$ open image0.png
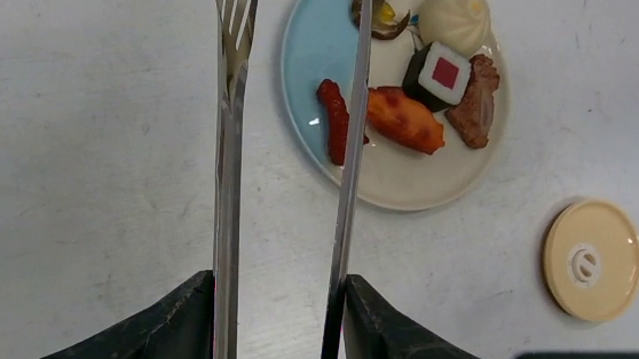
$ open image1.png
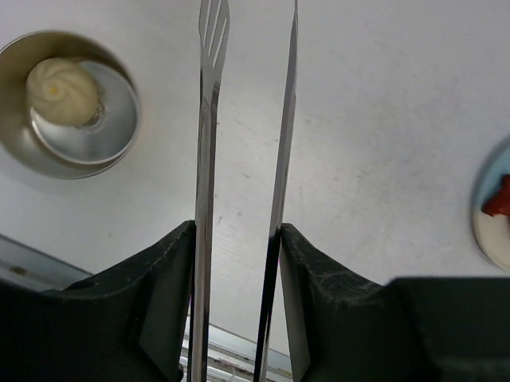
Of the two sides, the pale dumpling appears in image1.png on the left.
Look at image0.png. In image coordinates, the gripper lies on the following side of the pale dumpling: left.
